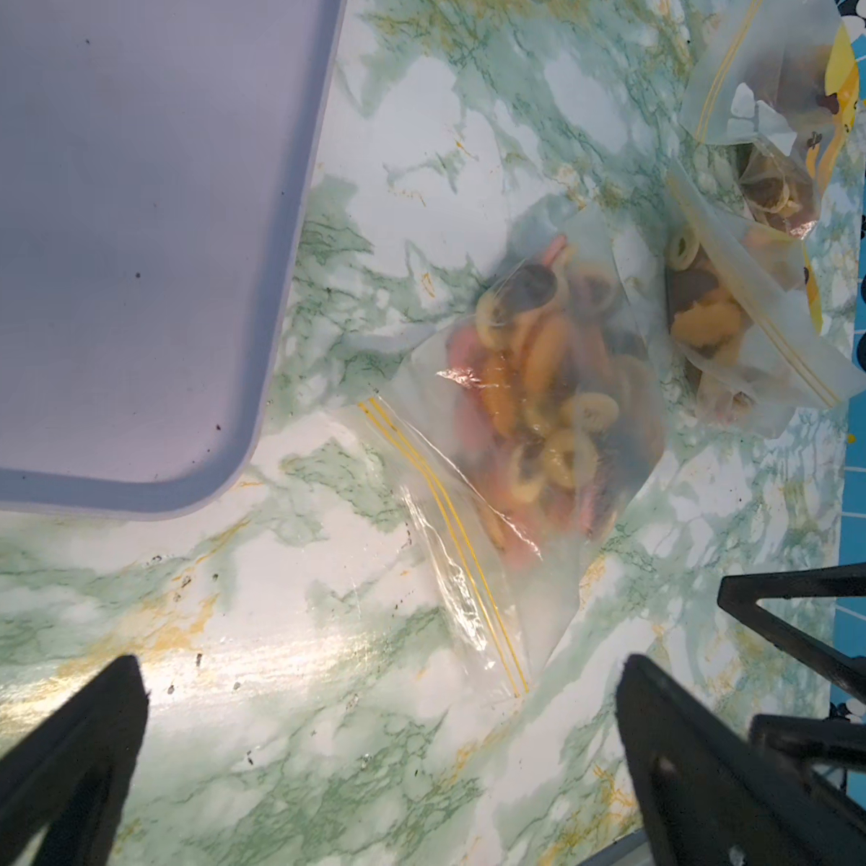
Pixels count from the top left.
The straight-line distance between the gripper tips and the ziploc bag at (745, 335) is 350 millimeters.
